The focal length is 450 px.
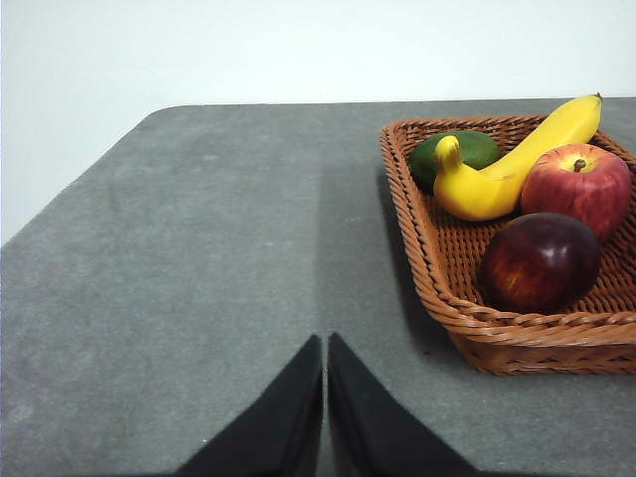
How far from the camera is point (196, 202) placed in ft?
1.443

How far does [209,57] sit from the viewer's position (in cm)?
66.4

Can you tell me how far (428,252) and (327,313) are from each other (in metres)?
0.088

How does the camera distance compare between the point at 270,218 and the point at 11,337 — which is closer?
the point at 11,337

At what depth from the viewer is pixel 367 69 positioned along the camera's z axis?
26.54 inches

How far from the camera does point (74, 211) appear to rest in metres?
0.431

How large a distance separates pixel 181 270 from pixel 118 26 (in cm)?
47.5

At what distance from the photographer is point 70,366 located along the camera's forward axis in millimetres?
271

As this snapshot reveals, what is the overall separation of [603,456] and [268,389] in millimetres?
205

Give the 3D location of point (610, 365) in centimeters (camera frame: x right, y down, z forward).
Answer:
(15.1, 6.7, 24.1)

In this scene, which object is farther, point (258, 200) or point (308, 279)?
point (258, 200)

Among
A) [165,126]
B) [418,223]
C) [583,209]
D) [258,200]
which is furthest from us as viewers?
[165,126]

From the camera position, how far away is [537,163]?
335 mm

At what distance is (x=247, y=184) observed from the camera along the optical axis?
47.2cm

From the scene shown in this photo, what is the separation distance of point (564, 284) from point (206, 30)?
592 millimetres

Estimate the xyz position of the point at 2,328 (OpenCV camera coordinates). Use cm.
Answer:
(-21.3, 5.9, 29.8)

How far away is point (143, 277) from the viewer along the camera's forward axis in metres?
0.341

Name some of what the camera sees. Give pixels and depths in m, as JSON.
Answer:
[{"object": "brown wicker basket", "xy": [518, 339], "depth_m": 0.204}, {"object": "plum", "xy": [539, 262], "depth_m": 0.254}, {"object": "red apple", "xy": [577, 186], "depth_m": 0.302}, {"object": "banana", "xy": [518, 158], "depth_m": 0.369}, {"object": "green fruit", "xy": [479, 150], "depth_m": 0.390}]
